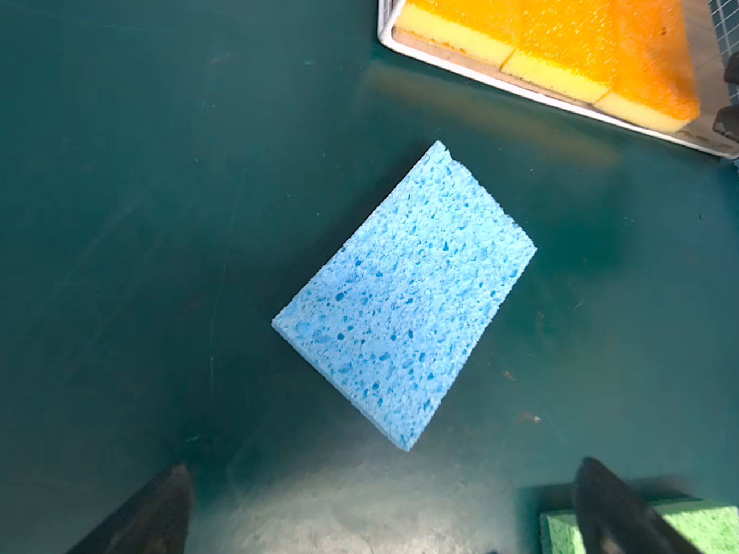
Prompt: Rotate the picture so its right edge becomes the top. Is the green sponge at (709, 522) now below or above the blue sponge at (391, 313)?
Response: above

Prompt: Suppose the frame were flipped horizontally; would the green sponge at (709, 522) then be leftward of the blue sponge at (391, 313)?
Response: yes

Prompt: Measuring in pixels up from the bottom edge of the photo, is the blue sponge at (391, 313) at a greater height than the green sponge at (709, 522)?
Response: yes

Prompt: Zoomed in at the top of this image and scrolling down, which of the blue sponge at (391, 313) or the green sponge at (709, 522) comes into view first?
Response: the blue sponge

